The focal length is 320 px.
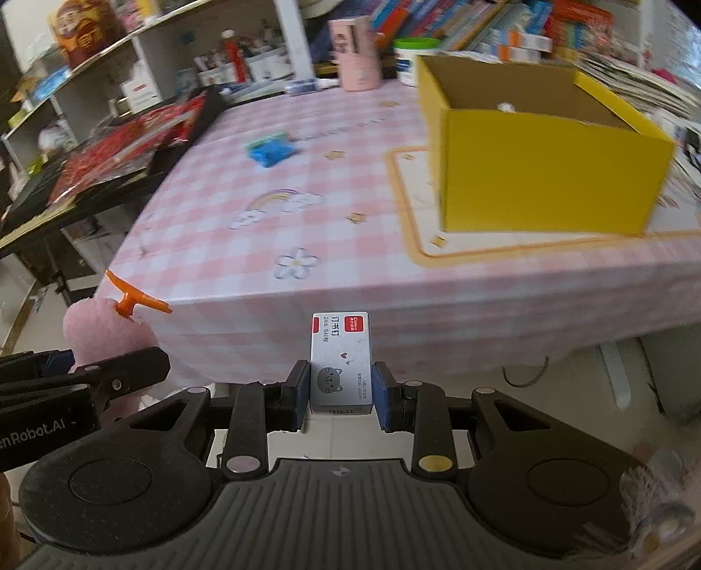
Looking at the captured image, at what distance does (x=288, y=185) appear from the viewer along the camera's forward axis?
0.383m

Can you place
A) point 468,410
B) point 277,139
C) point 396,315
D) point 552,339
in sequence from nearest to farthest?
point 468,410 < point 396,315 < point 552,339 < point 277,139

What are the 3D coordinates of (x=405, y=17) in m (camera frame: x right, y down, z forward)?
(0.160, -0.644, 0.560)

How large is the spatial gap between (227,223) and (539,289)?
0.335 m

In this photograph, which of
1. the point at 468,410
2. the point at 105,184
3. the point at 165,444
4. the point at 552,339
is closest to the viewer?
the point at 165,444

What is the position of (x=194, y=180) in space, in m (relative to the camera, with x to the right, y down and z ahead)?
(-0.221, -0.170, 0.453)

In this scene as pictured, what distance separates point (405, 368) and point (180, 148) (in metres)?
0.546

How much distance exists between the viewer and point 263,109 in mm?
612

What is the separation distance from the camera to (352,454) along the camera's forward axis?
0.853 meters

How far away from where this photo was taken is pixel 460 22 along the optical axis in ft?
1.814

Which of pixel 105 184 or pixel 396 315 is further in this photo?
pixel 105 184

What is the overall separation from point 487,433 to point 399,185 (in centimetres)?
31.8

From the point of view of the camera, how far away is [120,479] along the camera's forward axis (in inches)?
1.72

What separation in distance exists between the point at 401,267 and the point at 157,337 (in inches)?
11.26

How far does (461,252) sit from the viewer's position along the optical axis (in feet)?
0.886

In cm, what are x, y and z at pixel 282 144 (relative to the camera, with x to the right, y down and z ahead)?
(-7.8, -20.8, 42.9)

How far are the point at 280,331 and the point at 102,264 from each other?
1386mm

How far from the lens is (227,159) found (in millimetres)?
473

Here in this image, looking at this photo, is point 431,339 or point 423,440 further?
point 431,339

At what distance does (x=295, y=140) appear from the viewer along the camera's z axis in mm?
466

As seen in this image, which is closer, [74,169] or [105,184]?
[105,184]

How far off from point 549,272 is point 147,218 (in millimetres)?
501

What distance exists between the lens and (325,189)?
1.187 feet
